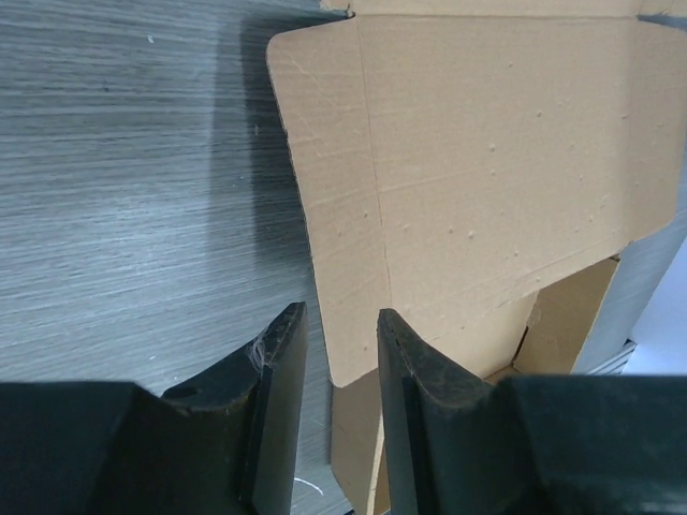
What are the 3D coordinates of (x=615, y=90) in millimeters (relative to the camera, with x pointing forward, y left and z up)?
(311, -203, 127)

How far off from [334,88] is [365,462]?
0.254 meters

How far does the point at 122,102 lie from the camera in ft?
0.532

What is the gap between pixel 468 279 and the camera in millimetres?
259

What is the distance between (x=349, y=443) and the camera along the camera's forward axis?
12.79 inches

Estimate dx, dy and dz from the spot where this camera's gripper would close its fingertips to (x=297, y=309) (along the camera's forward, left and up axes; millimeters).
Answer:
(-15, 13, 1)

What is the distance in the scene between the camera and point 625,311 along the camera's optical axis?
26.21 inches

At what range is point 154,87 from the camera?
6.51 inches

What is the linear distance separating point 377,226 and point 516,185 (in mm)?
114

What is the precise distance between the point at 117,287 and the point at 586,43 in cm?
32.8

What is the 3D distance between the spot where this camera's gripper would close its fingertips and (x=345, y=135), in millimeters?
85

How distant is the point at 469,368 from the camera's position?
44.7cm

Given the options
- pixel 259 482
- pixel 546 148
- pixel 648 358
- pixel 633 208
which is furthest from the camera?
pixel 648 358

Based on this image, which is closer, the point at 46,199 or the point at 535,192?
the point at 46,199

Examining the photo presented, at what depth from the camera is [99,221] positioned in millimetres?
178

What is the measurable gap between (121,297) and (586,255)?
12.68 inches

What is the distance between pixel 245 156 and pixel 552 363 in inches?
15.78

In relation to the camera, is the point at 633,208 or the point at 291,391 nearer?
the point at 291,391

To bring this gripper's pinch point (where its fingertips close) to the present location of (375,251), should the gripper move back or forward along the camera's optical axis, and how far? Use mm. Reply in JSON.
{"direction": "forward", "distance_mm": 63}

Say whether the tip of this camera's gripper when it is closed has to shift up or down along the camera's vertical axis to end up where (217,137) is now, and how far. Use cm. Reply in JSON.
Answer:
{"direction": "up", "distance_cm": 7.2}

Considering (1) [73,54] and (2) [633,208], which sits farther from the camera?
(2) [633,208]

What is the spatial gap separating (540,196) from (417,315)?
0.126 m

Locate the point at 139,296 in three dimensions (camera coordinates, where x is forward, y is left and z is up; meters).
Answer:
(0.204, 0.100, -0.018)

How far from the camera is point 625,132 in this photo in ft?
1.072

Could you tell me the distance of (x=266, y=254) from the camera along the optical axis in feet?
0.768

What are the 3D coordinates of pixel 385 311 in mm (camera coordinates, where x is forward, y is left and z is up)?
(133, -13, -16)

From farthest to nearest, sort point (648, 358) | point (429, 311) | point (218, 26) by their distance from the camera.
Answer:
1. point (648, 358)
2. point (429, 311)
3. point (218, 26)
